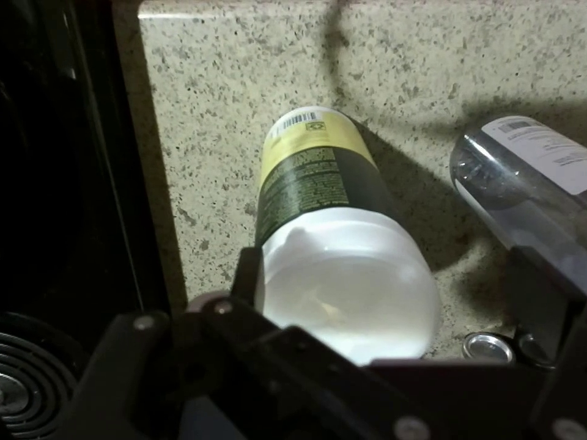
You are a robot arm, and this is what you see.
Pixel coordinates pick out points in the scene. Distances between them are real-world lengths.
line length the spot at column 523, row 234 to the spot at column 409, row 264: 13 cm
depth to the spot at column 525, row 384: 9 cm
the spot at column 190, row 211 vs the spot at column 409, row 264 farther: the spot at column 190, row 211
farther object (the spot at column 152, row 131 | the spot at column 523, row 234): the spot at column 152, row 131
